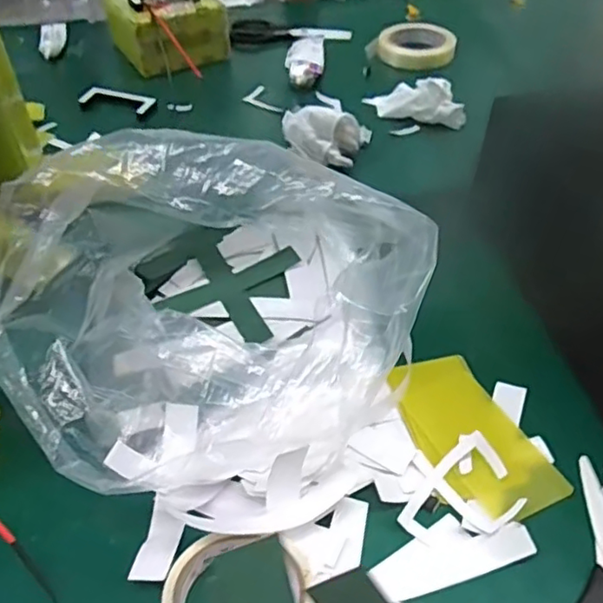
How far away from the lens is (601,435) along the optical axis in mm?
461

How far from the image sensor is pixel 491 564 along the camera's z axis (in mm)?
383

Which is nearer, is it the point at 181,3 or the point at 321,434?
the point at 321,434

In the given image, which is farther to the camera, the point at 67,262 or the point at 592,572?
the point at 67,262

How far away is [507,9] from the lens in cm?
116.2

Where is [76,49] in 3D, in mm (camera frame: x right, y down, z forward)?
(-348, -377, 1050)

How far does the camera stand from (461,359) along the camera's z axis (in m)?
0.523

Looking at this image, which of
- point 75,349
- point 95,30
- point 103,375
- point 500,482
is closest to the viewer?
point 500,482

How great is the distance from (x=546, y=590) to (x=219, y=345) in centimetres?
28.8

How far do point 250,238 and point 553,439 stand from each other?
13.97 inches

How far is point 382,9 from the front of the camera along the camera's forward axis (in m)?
1.193

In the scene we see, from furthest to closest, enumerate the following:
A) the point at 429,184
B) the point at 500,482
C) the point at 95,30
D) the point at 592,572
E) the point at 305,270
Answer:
the point at 95,30, the point at 429,184, the point at 305,270, the point at 500,482, the point at 592,572

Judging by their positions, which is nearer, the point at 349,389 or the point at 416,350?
the point at 349,389

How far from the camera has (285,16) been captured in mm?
1215

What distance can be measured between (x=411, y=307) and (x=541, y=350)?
7.84 inches

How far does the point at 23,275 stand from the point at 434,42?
2.473ft

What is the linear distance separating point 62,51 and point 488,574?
96.4 centimetres

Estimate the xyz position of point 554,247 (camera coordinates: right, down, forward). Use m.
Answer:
(0.258, -0.050, 0.631)

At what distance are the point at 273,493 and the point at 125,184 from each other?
226mm

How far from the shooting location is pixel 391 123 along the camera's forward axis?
0.856 metres

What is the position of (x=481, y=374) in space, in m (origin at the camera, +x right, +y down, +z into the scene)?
(0.155, 0.064, 0.510)

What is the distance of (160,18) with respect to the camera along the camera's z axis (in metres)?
0.911

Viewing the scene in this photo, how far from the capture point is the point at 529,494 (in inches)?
16.58
